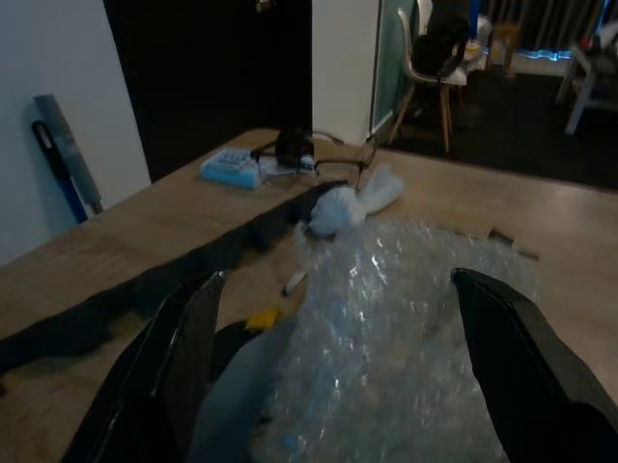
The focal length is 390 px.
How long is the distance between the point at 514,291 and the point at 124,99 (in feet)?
2.779

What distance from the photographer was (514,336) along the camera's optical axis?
0.079m

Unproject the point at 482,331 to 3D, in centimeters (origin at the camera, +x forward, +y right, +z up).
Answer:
(9.3, 4.0, -2.4)

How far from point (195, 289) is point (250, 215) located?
36.3 cm

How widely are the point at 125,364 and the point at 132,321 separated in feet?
0.825

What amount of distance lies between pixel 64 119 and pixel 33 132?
0.052 metres

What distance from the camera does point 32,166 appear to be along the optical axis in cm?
64.8

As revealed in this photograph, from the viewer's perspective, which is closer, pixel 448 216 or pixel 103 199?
pixel 448 216

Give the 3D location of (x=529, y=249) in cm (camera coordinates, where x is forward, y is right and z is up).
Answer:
(35.2, 19.5, -1.9)

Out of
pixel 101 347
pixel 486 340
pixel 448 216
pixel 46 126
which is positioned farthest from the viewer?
pixel 46 126

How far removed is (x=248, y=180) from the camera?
0.497 metres

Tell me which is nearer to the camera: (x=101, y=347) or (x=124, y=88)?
(x=101, y=347)

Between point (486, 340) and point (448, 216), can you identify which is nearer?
point (486, 340)

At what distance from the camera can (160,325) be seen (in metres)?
0.078

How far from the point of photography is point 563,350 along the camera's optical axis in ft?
0.245

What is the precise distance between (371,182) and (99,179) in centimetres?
56.8

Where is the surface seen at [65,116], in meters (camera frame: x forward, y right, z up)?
(0.675, -0.421, 0.192)

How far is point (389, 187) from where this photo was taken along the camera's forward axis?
0.434 m

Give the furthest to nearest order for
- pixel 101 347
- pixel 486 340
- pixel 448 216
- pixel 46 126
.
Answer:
pixel 46 126, pixel 448 216, pixel 101 347, pixel 486 340

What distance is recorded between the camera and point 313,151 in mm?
537

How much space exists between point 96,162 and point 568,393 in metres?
0.826

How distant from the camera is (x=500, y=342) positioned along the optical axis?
0.275 feet

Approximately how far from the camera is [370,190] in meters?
0.424
